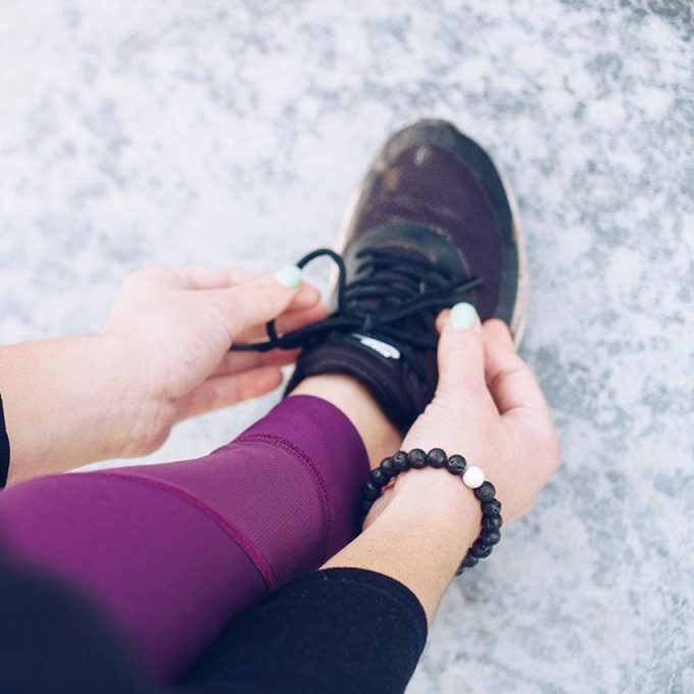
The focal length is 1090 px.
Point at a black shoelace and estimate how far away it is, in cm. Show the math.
Position in the image: (388, 307)
Endpoints: (231, 348), (480, 279)
Size in the image = √((480 - 231)² + (348 - 279)²) = 258 px
True size ≈ 13.8 cm
Depth = focal length × true size / size in the image = 1090 × 13.8 / 258 = 58.3 cm
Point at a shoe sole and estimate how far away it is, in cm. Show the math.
Position in the image: (515, 235)
Endpoints: (346, 210), (528, 274)
Size in the image = √((528 - 346)² + (274 - 210)²) = 193 px
True size ≈ 10.8 cm
Depth = focal length × true size / size in the image = 1090 × 10.8 / 193 = 61.0 cm
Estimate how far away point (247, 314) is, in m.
0.55
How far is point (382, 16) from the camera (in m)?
0.65
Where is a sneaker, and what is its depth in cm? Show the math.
Position in the image: (415, 267)
Endpoints: (360, 381), (474, 142)
Size in the image = √((474 - 360)² + (381 - 142)²) = 265 px
True size ≈ 14.7 cm
Depth = focal length × true size / size in the image = 1090 × 14.7 / 265 = 60.5 cm
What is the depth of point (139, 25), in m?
0.68
